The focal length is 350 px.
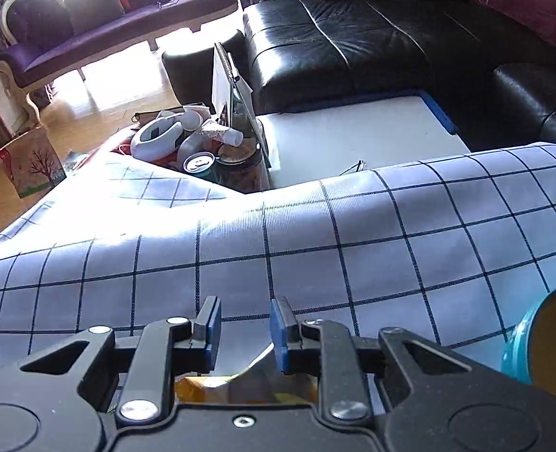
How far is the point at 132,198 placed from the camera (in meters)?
0.394

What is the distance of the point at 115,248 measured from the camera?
0.721 ft

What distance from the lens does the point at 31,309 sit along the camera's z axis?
0.663 feet

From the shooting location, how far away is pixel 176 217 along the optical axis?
229 mm

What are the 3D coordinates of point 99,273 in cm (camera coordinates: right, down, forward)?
(-11.5, 3.1, 21.1)

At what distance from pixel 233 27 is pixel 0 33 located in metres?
1.750

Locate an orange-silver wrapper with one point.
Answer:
(243, 381)

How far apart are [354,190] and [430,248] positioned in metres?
0.061

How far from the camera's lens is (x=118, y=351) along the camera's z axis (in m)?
0.081

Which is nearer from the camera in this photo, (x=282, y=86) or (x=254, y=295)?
(x=254, y=295)

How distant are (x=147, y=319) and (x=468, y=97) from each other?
103.9 cm

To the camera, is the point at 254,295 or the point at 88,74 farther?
the point at 88,74

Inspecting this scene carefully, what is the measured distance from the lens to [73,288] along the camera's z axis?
0.207 metres

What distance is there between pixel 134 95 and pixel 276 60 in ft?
4.301

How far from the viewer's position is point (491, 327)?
0.530ft

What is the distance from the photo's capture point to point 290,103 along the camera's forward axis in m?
0.907

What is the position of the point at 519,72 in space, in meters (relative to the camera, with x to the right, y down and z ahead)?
(0.711, -0.434, 0.790)

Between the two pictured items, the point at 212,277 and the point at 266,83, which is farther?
the point at 266,83
